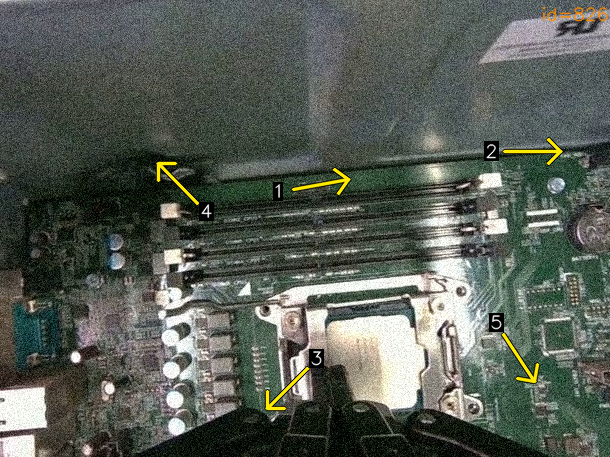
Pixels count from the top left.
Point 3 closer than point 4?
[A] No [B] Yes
A

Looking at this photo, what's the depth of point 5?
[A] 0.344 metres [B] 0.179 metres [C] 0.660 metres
B

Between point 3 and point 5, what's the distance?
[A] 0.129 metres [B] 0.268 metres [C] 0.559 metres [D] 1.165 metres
A

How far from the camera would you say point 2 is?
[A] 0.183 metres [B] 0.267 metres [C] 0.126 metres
A

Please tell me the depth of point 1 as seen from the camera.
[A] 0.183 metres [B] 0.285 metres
A

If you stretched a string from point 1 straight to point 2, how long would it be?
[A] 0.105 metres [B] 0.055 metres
A

